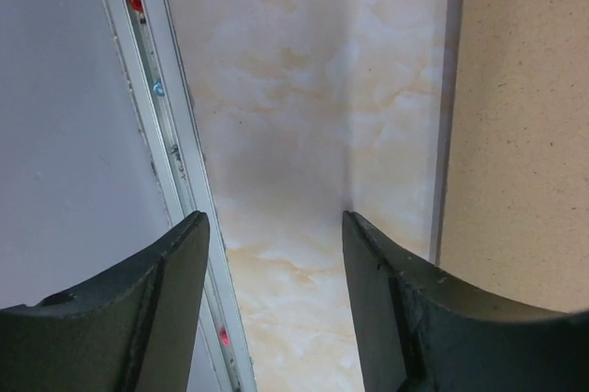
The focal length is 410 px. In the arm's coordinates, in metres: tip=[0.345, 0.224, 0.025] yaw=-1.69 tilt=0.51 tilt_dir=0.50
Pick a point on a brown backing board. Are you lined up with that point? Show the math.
Brown backing board: at (553, 218)
Where the gripper would land: (280, 211)
Error right in the image: about 0.089 m
Error up in the image: about 0.015 m
Image right, in the arm's axes = (cos(yaw), sin(yaw)) = (cos(-1.69), sin(-1.69)) = (-0.119, -0.993)
Image up, in the arm's axes = (-sin(yaw), cos(yaw)) = (0.993, -0.119)
Move = error right * image right + error up * image up = 0.089 * (-0.119, -0.993) + 0.015 * (0.993, -0.119) = (0.004, -0.090) m
Target = tip + move = (0.345, 0.224) + (0.004, -0.090) = (0.349, 0.134) m
Distance to move = sqrt(0.004^2 + (-0.090)^2) = 0.090 m
Lined up (within 0.02 m)? 0.090 >= 0.02, so no
